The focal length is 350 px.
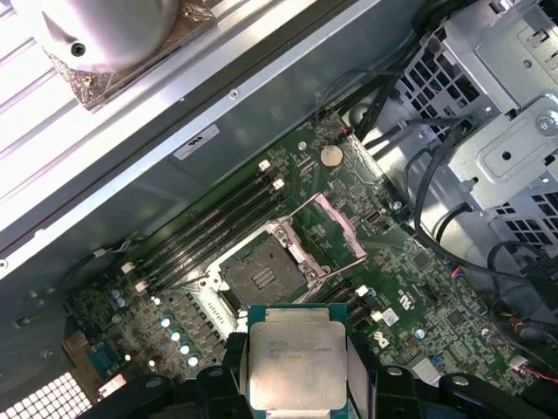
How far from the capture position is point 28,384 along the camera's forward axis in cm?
23.2

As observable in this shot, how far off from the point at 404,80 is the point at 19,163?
372 mm

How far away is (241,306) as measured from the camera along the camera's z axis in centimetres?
30.4

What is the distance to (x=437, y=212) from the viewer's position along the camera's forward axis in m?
0.322

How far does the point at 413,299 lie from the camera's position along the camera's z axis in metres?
0.305

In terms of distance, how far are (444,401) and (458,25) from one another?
0.243 meters

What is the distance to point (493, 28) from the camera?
0.233m

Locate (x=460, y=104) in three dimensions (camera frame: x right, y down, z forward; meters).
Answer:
(0.142, -0.084, 0.265)

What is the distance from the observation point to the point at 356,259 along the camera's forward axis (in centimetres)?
30.8

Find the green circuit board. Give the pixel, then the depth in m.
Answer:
[418, 287], 0.306 m

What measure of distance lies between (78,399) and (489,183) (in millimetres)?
336

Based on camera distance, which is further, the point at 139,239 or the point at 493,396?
the point at 139,239

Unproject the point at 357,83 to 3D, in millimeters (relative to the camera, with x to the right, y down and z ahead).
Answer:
(75, -121, 321)

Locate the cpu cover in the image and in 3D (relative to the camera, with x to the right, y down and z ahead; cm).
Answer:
(341,224), at (5.8, 1.0, 31.0)

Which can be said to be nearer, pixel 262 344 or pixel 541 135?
pixel 262 344

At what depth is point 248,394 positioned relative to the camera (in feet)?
0.506

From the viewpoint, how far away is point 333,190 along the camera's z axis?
313 millimetres

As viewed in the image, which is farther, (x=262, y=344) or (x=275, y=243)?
(x=275, y=243)

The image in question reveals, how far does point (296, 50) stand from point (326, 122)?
153mm
